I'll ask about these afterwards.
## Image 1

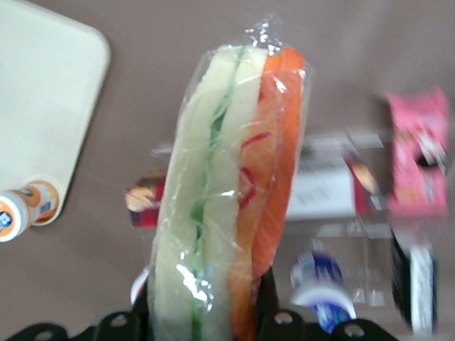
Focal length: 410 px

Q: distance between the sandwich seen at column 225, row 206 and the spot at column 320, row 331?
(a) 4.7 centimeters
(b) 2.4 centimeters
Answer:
a
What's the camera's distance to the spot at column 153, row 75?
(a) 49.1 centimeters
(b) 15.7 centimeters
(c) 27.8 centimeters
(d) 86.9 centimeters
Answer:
a
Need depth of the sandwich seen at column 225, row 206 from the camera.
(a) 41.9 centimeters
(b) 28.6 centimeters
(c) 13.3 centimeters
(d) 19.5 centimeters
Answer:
c
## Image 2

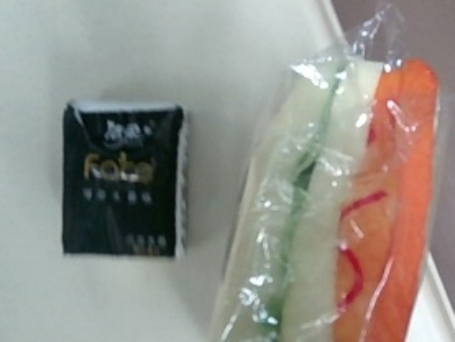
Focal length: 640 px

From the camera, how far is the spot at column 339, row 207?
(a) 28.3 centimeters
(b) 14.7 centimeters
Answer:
b
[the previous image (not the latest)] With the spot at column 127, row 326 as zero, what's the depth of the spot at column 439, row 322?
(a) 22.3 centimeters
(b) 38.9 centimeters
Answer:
b
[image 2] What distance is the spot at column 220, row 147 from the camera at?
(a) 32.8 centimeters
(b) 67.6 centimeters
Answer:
a
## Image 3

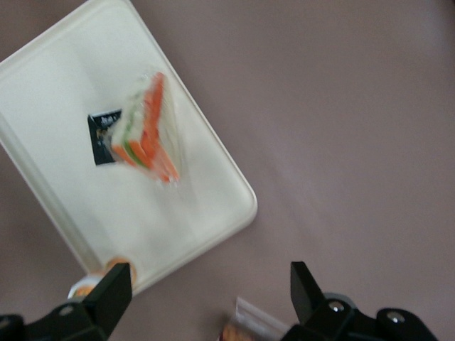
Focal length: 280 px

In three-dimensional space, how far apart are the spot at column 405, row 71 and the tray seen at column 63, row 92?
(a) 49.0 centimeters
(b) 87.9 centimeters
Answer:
a
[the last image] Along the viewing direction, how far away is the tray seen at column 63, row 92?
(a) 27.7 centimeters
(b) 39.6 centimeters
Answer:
b
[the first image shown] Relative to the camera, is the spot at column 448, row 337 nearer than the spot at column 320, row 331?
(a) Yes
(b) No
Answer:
b
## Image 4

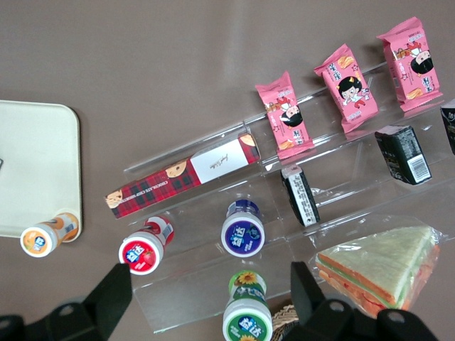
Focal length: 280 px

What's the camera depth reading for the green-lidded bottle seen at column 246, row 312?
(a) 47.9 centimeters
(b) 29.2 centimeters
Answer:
b
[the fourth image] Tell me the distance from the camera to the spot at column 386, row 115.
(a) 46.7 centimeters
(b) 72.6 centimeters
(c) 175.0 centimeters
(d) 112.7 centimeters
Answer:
a
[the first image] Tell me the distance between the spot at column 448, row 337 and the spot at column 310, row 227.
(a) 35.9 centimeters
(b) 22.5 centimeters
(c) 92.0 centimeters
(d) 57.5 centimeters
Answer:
b
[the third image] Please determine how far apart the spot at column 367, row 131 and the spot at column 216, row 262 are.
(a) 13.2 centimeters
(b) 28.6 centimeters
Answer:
b
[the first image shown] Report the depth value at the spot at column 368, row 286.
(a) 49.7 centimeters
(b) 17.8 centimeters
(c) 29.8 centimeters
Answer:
a
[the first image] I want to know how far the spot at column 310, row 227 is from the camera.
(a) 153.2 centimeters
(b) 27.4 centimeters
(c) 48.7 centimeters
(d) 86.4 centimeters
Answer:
c
